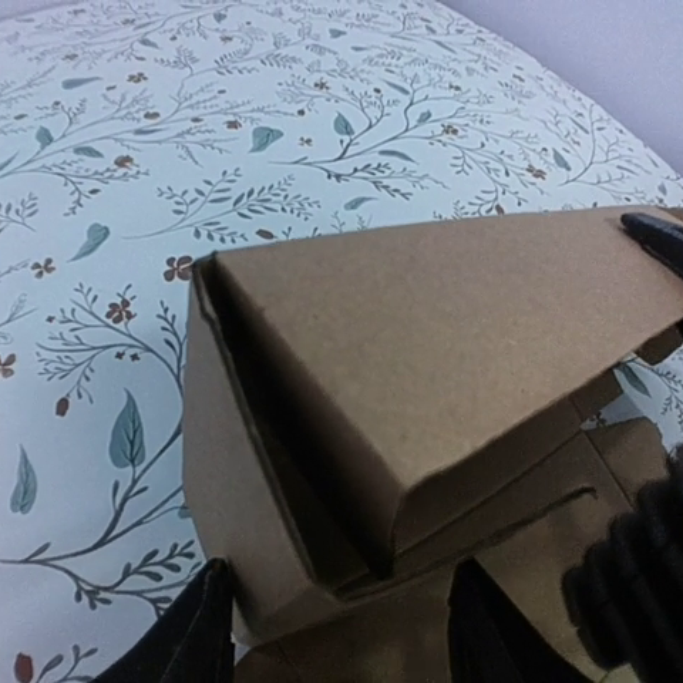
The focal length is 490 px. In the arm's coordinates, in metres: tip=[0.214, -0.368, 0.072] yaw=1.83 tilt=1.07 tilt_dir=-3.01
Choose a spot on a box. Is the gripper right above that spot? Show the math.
Box: pixel (389, 380)
Going straight down, the gripper lands at: (295, 605)
Offset right in the picture: about -0.009 m (measured in the arm's xy plane; from this camera angle, the point appears right of the landing spot)
Offset up in the picture: about 0.017 m
Picture right, in the arm's axes = (cos(yaw), sin(yaw)) = (cos(1.83), sin(1.83)) = (-0.256, 0.967)
Picture up, in the arm's axes = (-sin(yaw), cos(yaw)) = (-0.967, -0.256)
Move = offset right * picture right + offset up * picture up = -0.009 * (-0.256, 0.967) + 0.017 * (-0.967, -0.256) = (-0.014, -0.013) m
New position = tip + move = (0.214, -0.368) + (-0.014, -0.013) = (0.200, -0.381) m
Length of the move = sqrt((-0.014)^2 + (-0.013)^2) = 0.019 m
Lined up (within 0.02 m)? 0.019 < 0.02, so yes
